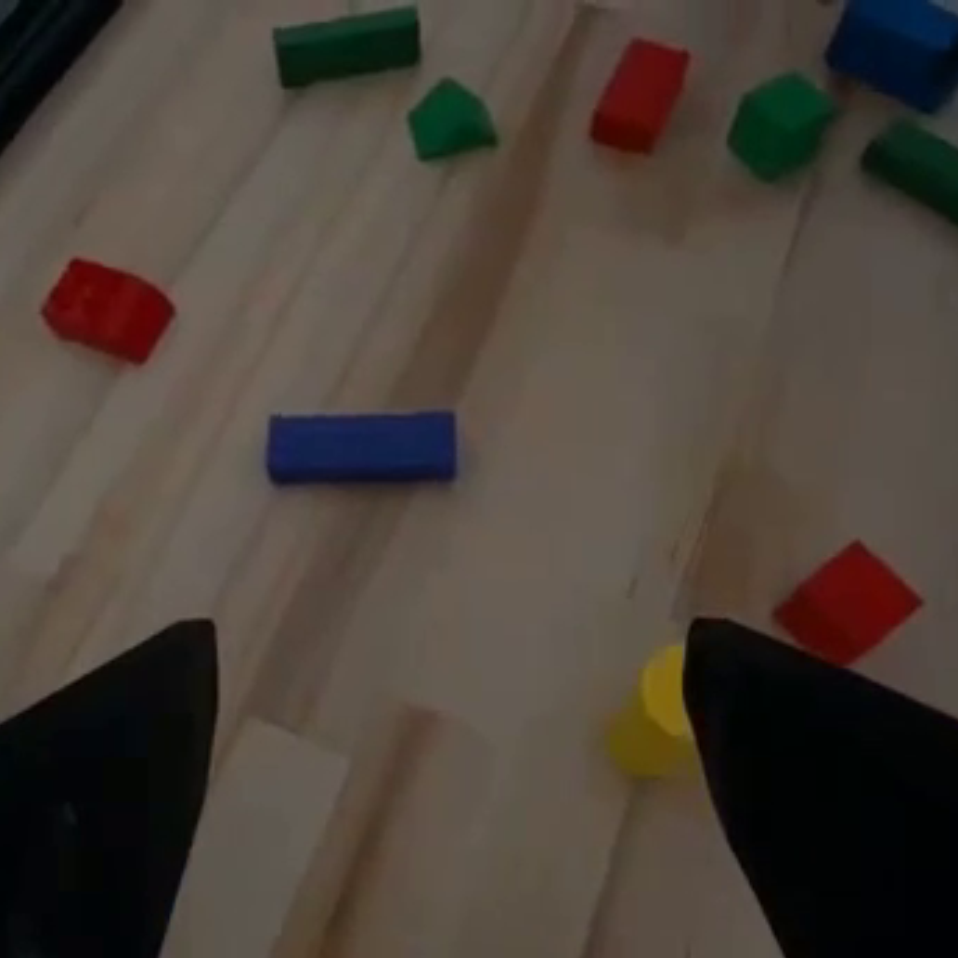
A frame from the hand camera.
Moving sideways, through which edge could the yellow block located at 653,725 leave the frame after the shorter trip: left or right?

right

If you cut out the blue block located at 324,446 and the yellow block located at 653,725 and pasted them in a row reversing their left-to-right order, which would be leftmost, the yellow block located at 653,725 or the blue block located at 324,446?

the yellow block

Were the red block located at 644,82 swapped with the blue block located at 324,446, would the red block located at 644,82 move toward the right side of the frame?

no

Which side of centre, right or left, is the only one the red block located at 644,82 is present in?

right

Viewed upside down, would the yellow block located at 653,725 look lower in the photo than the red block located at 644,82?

no

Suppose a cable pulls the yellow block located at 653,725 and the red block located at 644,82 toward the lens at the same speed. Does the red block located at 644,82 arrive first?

no

